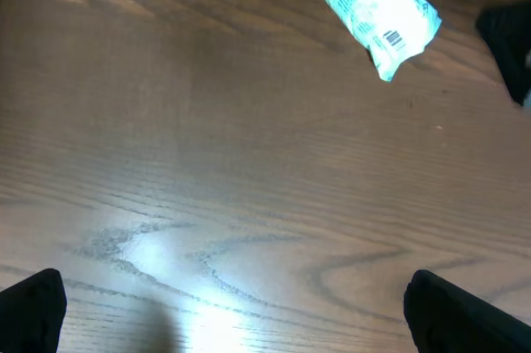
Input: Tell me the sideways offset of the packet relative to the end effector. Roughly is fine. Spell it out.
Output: five inches right
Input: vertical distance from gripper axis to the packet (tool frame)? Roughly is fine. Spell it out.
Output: two inches up
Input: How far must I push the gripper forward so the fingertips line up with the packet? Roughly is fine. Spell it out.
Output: ten inches
